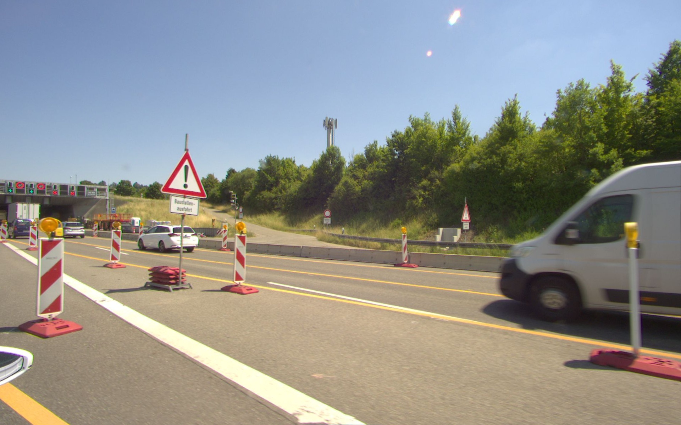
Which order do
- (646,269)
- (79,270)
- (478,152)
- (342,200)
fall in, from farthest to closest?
(342,200) → (478,152) → (79,270) → (646,269)

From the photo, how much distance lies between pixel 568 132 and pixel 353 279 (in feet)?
64.0

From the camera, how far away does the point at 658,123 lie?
2133 centimetres

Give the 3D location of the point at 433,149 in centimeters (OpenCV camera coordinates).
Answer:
(903, -646, 3384)

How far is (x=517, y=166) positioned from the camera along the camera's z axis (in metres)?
24.4

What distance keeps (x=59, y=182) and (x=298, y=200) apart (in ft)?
176

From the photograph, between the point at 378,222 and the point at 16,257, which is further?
the point at 378,222

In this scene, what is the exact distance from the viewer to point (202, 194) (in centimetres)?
850

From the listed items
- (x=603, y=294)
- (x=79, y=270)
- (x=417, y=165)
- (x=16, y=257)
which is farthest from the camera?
(x=417, y=165)

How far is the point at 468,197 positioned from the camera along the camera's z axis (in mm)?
26822

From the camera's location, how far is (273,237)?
133ft

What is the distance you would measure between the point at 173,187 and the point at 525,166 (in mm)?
23658

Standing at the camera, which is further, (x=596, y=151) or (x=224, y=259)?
(x=596, y=151)

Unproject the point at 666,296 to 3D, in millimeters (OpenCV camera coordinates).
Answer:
(4505, 1027, 4815)

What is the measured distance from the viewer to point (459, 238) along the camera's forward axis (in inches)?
970

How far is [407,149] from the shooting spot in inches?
1447

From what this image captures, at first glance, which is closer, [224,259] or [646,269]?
[646,269]

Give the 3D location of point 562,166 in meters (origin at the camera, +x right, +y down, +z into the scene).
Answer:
(14.76, -3.36, 23.17)

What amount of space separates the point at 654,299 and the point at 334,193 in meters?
50.1

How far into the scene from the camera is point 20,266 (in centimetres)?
1187

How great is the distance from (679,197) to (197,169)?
9.03m

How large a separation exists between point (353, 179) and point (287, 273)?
32.8 metres

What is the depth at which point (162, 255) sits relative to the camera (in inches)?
677
